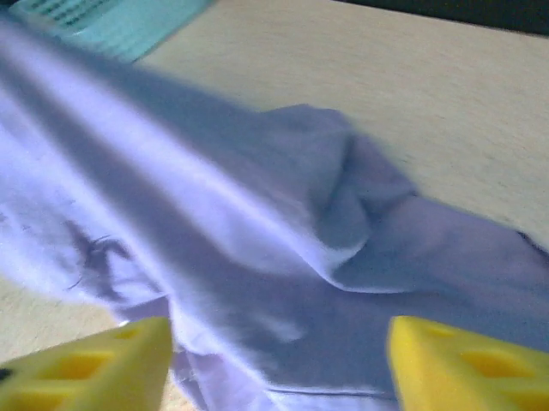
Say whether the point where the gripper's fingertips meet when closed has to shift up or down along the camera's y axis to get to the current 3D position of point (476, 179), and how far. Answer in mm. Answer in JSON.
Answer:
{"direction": "up", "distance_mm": 64}

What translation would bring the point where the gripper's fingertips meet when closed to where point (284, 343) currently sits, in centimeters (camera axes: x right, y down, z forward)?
(0.5, 6.2, 14.6)

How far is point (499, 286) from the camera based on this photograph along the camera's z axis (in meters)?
0.27

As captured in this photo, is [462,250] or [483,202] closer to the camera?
[462,250]

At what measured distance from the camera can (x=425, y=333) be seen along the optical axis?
0.254 ft

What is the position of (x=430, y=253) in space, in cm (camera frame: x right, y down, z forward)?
(13.4, 3.8, 29.1)

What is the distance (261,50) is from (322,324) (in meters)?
0.42

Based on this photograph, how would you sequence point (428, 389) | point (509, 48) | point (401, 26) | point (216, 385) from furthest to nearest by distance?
point (401, 26) > point (509, 48) > point (216, 385) > point (428, 389)

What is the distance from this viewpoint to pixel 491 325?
0.26 metres

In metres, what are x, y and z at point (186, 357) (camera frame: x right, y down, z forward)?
(-0.071, 0.119, 0.267)

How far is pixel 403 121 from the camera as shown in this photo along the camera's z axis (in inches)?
15.30

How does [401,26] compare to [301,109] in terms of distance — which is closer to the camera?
[301,109]

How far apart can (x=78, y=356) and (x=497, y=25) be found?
574 mm

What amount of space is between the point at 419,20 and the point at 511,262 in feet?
1.24

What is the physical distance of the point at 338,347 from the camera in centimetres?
24.3

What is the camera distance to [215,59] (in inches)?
20.33

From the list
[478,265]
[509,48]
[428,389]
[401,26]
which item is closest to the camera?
[428,389]

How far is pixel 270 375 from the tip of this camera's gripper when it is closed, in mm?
154

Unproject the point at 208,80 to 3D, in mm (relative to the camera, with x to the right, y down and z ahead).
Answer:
(-100, -190, 492)

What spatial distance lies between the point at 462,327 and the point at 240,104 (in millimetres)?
359

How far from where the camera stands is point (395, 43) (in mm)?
466

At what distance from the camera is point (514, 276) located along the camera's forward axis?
27.6cm

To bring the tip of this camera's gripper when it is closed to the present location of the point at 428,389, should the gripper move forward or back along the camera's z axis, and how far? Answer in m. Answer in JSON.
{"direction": "back", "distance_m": 0.020}

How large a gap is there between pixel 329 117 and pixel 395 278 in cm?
20.6

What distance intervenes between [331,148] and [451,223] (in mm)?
131

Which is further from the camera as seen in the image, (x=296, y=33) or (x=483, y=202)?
(x=296, y=33)

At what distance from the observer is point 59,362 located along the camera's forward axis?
0.230 feet
